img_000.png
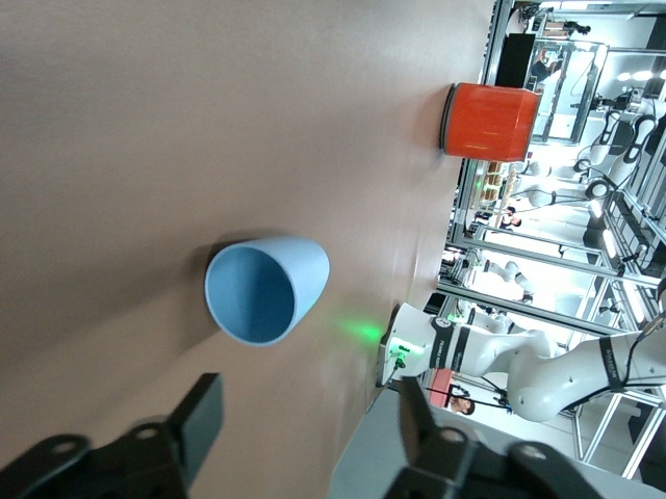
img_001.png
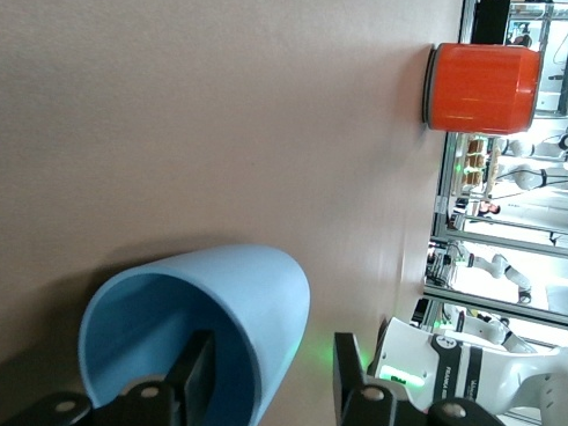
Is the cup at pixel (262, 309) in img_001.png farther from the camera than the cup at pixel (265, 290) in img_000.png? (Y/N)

N.

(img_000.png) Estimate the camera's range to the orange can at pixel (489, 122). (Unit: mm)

Around 951 mm.

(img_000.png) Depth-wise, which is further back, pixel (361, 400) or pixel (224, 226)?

Pixel (361, 400).

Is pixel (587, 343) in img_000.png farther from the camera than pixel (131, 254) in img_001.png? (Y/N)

Y.

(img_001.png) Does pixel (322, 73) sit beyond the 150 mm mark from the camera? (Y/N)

Y.

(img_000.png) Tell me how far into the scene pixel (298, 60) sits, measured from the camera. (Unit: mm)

Around 358 mm.

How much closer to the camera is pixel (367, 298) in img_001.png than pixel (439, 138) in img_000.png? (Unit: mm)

336 mm.

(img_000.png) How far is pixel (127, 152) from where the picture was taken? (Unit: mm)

Around 223 mm.

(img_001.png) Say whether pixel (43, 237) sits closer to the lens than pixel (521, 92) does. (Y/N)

Y.

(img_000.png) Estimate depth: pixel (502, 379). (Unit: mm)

Around 916 mm.

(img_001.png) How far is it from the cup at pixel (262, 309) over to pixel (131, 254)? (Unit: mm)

Around 68 mm.

